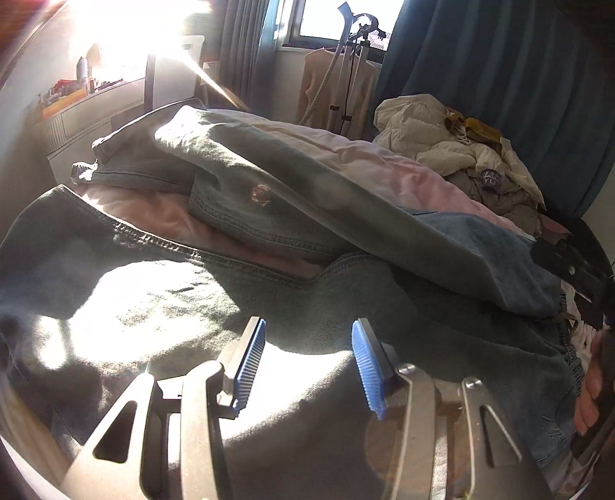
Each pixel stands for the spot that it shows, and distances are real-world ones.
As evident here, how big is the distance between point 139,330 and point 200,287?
0.219 ft

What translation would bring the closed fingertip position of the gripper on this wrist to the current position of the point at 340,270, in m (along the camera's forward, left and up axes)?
(0.066, -0.029, 0.028)

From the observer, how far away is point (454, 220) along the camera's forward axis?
0.24 meters

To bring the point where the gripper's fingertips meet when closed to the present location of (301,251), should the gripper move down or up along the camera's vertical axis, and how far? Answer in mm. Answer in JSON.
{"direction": "up", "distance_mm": 44}

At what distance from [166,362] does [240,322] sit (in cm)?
6.9

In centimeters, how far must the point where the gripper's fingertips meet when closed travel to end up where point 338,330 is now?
5.0

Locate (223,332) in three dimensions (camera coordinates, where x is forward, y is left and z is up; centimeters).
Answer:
(16.8, 6.4, -5.4)

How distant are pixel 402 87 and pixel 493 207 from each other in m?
0.79

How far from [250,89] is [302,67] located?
35.0cm

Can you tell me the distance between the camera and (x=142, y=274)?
0.18 meters

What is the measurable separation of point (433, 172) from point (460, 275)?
0.923 ft

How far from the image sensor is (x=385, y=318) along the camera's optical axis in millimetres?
170

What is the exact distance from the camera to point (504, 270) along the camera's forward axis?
22.3 centimetres

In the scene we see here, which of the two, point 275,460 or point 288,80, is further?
point 288,80

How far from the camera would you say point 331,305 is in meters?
0.18

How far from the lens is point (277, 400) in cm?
13.6

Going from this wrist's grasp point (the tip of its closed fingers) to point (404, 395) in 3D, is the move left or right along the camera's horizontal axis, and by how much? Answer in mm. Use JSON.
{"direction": "right", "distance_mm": 34}

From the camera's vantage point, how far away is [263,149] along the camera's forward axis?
0.19m

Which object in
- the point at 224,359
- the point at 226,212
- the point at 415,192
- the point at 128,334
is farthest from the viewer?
the point at 415,192

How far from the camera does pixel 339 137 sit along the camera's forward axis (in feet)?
1.32

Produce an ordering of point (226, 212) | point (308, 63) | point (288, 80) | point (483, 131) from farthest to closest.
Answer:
point (288, 80) > point (308, 63) > point (483, 131) > point (226, 212)

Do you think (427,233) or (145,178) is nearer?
(427,233)

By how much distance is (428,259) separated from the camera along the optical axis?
0.19 metres

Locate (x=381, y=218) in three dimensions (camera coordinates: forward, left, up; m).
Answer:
(0.182, -0.061, 0.035)

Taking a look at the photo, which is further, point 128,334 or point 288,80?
point 288,80

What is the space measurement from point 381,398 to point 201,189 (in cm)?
24.5

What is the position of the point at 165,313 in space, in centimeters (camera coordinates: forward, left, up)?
(16.4, 11.5, -4.2)
